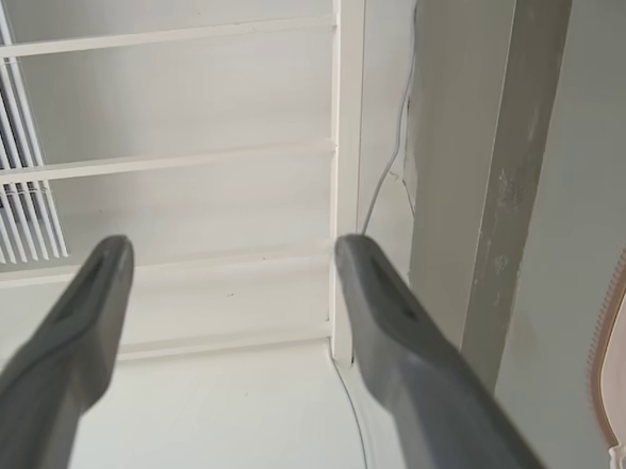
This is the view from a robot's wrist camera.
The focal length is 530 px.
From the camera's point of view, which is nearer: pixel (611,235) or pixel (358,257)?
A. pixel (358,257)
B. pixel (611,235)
A
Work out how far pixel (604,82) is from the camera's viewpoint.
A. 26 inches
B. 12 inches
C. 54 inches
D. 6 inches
A
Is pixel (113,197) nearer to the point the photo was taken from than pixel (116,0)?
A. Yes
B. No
B
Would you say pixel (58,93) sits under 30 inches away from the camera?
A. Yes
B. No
B
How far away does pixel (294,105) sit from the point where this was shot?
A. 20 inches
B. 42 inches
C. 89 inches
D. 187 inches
B
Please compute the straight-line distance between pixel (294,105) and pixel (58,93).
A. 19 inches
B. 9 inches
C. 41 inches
A
